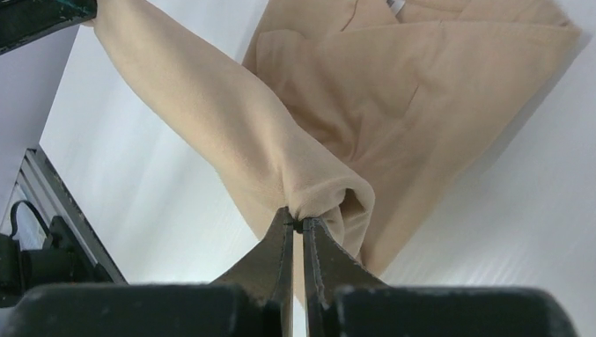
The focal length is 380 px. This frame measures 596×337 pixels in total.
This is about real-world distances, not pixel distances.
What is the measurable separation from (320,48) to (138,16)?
6.37 inches

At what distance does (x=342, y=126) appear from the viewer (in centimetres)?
31.5

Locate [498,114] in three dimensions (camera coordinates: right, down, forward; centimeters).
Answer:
(13.3, -3.6, 25.0)

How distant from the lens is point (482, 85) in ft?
0.846

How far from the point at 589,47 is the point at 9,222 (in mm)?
934

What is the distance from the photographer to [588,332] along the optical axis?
209 millimetres

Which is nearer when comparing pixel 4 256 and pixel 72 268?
pixel 4 256

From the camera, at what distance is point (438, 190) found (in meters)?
0.263

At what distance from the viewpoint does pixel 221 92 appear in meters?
0.180

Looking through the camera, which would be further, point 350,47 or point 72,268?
point 72,268

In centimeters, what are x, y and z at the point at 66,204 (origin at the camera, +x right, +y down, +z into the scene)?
(-37.7, 5.9, 61.9)

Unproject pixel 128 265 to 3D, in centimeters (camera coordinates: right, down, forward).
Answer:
(-21.7, 12.4, 48.8)

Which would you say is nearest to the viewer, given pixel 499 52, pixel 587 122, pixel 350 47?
pixel 587 122

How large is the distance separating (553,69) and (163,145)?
405mm

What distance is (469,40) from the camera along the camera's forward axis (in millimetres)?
266

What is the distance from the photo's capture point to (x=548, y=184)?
0.229 m

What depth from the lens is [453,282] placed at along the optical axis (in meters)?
0.254

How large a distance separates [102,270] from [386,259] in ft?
1.368

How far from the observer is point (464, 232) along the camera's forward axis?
254mm

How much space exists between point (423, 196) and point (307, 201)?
0.513 ft

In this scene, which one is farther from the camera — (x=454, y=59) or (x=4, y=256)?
(x=4, y=256)

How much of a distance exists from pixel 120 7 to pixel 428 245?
256 mm

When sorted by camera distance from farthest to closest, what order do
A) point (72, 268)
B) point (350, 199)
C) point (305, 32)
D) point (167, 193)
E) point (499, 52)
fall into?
point (72, 268) > point (167, 193) > point (305, 32) > point (499, 52) > point (350, 199)
